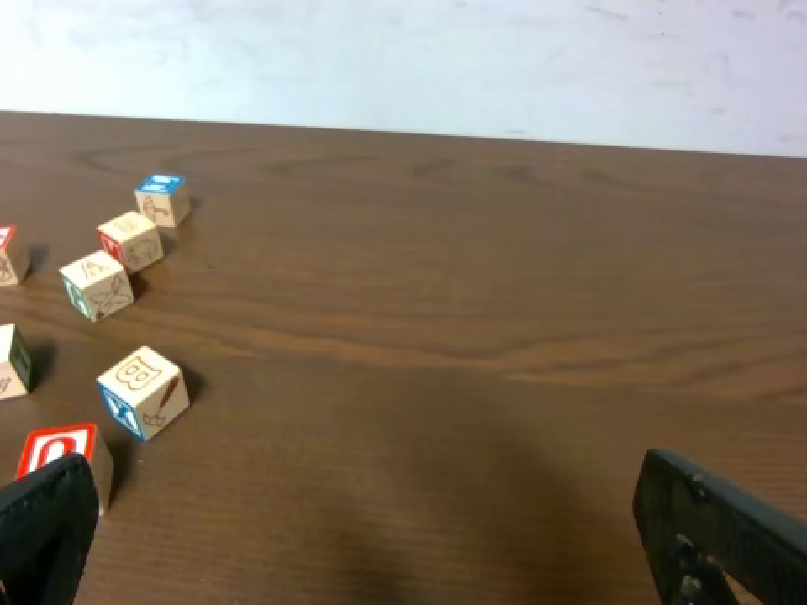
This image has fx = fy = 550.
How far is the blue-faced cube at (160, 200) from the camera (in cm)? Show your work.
Actual size ≈ 3.9 cm
Edge pixels: (137, 200), (189, 200)
Size in pixels = 189 - 137 = 52 px
Depth = focal length × actual size / size in pixels = 550 × 3.9 / 52 = 41.2 cm
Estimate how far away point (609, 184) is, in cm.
50.0
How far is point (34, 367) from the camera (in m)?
0.315
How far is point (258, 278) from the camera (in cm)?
38.4
